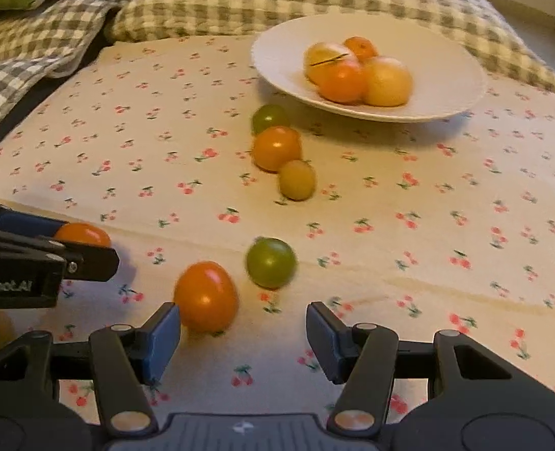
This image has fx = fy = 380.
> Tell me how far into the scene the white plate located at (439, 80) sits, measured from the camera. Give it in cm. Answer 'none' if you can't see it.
31.0 cm
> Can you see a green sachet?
no
